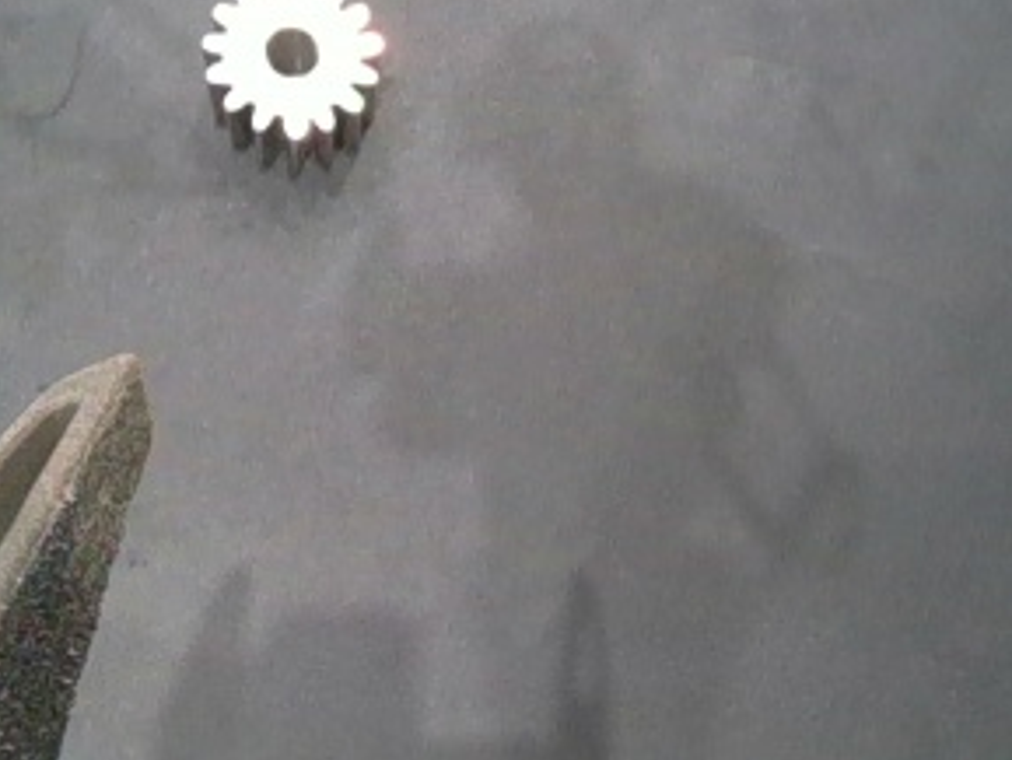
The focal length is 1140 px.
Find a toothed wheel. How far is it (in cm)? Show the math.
Location: (292, 50)
Edge pixels: (209, 54), (378, 85)
Span in pixels = sqrt((378 - 209)^2 + (85 - 54)^2) = 172 px
Actual span: about 4.8 cm
Distance from the camera = focal length * actual span / span in pixels = 1140 * 4.8 / 172 = 31.8 cm
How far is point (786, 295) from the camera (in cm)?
36.3
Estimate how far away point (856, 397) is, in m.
0.36
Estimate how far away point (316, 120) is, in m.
0.32
